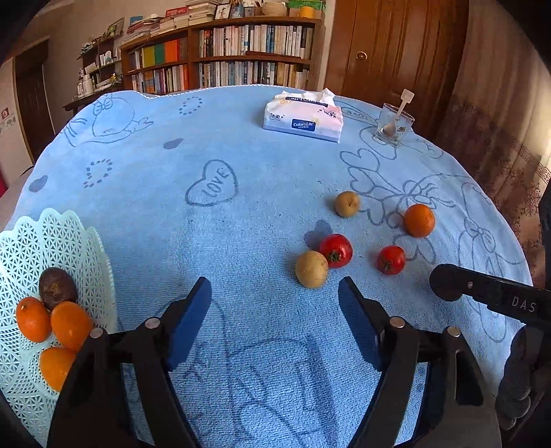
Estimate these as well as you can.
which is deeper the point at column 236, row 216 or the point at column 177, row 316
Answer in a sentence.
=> The point at column 236, row 216 is more distant.
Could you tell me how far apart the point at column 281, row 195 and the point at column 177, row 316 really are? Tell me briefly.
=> 17.0 centimeters
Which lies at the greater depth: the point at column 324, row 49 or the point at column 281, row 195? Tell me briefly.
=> The point at column 324, row 49, by depth.
